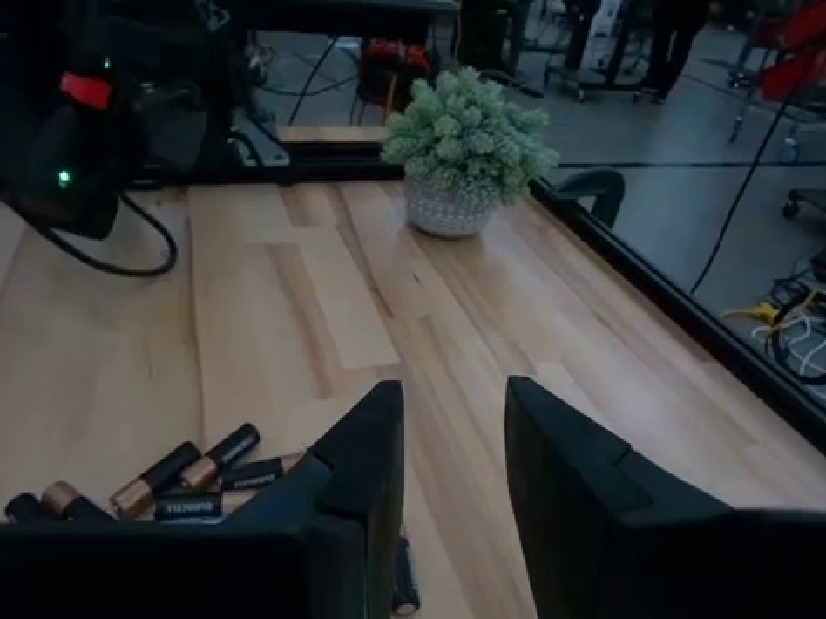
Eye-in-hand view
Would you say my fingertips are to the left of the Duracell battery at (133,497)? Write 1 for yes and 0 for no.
0
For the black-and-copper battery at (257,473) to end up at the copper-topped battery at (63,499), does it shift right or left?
Left.
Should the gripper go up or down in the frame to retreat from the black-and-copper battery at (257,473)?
Up.
